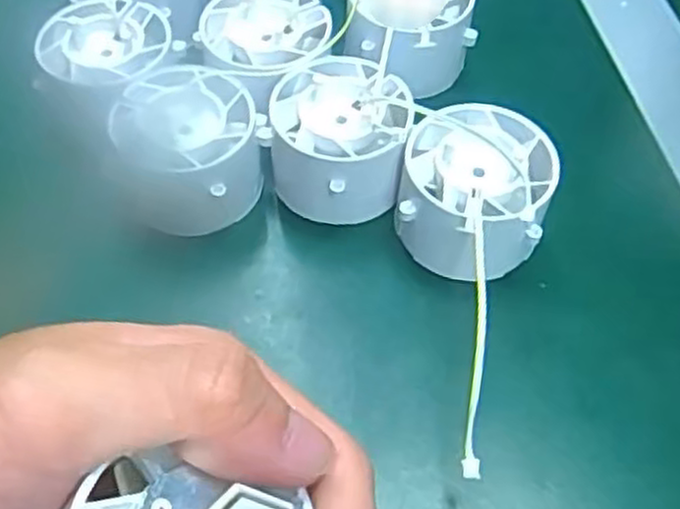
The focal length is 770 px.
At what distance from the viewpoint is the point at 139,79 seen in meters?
0.268

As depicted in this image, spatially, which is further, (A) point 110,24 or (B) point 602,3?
(B) point 602,3

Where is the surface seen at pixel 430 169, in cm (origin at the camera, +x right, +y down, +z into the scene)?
(2.9, -2.8, 24.9)

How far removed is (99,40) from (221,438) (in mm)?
195

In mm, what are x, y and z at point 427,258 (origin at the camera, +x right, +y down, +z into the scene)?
(30, 1, 264)

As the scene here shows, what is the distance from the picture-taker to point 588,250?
0.278 meters

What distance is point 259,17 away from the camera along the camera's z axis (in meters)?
0.291

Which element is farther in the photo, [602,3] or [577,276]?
[602,3]

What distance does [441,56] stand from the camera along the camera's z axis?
0.299m

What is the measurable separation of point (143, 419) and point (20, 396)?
23 mm

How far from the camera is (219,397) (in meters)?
0.139

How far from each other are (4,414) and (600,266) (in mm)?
205

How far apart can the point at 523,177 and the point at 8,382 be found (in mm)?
167

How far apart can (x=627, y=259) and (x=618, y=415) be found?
55 millimetres

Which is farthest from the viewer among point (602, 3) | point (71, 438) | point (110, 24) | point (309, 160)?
point (602, 3)

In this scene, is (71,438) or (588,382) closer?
(71,438)

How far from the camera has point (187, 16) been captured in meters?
0.296

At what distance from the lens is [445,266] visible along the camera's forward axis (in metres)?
0.261

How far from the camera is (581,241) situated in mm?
282

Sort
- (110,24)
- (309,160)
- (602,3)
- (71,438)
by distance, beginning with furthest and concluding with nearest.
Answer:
(602,3) → (110,24) → (309,160) → (71,438)

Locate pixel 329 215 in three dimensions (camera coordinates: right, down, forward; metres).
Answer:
(-0.004, -0.014, 0.273)

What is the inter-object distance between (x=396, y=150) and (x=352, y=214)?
32 mm

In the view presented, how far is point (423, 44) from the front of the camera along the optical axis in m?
0.289
